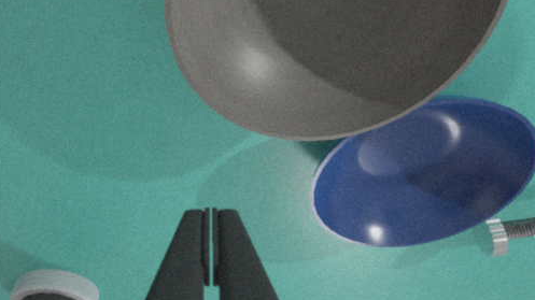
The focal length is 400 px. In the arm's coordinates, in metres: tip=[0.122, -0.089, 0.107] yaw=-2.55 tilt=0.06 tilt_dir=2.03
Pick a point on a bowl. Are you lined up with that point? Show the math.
Bowl: pixel (333, 18)
Spot straight below the gripper: (211, 27)
Gap right in the image ≈ 0.071 m
Gap up in the image ≈ -0.003 m
Image right, in the arm's axes = (cos(yaw), sin(yaw)) = (cos(-2.55), sin(-2.55)) = (-0.830, -0.558)
Image up, in the arm's axes = (-sin(yaw), cos(yaw)) = (0.558, -0.830)
Move = gap right × image right + gap up × image up = 0.071 × (-0.830, -0.558) + (-0.003) × (0.558, -0.830) = (-0.061, -0.037) m
New position = tip + move = (0.122, -0.089) + (-0.061, -0.037) = (0.061, -0.126) m
Distance to move = √((-0.061)² + (-0.037)²) = 0.071 m
Lined up (within 0.02 m)? 0.071 ≥ 0.02, so no
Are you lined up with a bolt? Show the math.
Bolt: pixel (500, 231)
Spot straight below the gripper: (211, 27)
Gap right in the image ≈ 0.239 m
Gap up in the image ≈ -0.181 m
Image right, in the arm's axes = (cos(yaw), sin(yaw)) = (cos(-2.55), sin(-2.55)) = (-0.830, -0.558)
Image up, in the arm's axes = (-sin(yaw), cos(yaw)) = (0.558, -0.830)
Move = gap right × image right + gap up × image up = 0.239 × (-0.830, -0.558) + (-0.181) × (0.558, -0.830) = (-0.299, 0.017) m
New position = tip + move = (0.122, -0.089) + (-0.299, 0.017) = (-0.177, -0.072) m
Distance to move = √((-0.299)² + 0.017²) = 0.299 m
Lined up (within 0.02 m)? 0.299 ≥ 0.02, so no
